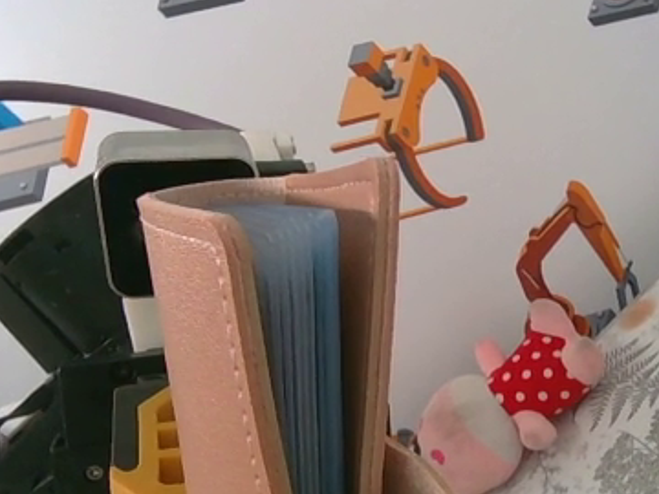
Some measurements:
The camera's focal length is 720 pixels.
The distance from the camera to the spot at pixel (147, 445) is 0.17 m.
The distance between the lens and the spot at pixel (544, 2) is 0.72 m.
From where the picture was taken, the spot at pixel (330, 158) is about 0.72 m away.
The spot at pixel (367, 472) and the spot at pixel (284, 231) sit about 0.04 m from each other.
Looking at the spot at pixel (367, 472) and the spot at pixel (614, 42), what sits nearer the lens is the spot at pixel (367, 472).
